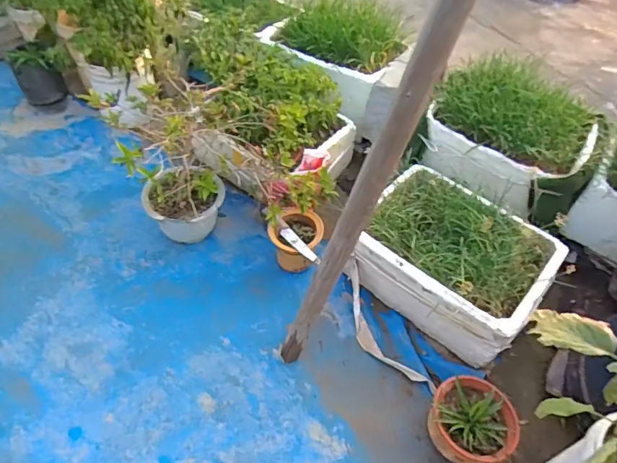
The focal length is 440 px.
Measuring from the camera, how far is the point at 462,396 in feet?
3.91

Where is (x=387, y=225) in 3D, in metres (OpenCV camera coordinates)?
(0.240, -0.018, 1.362)

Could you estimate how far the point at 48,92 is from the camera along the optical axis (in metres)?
2.00

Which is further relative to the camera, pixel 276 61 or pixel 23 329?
pixel 276 61

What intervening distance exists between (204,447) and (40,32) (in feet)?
6.78

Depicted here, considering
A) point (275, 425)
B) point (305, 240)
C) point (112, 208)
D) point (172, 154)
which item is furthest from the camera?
point (112, 208)

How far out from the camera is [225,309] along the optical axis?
1.46 metres

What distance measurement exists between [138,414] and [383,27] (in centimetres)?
168.3

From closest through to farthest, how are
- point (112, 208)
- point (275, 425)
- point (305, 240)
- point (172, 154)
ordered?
point (275, 425) < point (172, 154) < point (305, 240) < point (112, 208)

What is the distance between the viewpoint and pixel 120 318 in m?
1.41

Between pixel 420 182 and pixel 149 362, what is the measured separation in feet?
3.42

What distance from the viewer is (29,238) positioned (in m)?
1.60

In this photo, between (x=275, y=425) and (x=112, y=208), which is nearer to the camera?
(x=275, y=425)

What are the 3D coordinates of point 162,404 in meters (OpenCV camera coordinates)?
(-0.426, 0.502, 1.248)

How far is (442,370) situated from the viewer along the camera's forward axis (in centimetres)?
137.8

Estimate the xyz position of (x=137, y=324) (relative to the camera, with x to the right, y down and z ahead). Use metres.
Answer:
(-0.559, 0.304, 1.401)

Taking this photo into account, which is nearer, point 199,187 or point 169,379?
point 169,379

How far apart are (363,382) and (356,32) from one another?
1269 mm

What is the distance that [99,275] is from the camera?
1515 millimetres

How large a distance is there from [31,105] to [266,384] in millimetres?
1775

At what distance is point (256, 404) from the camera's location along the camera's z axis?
1.28m

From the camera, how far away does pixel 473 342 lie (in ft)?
4.24

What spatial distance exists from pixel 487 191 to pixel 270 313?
81.9 centimetres
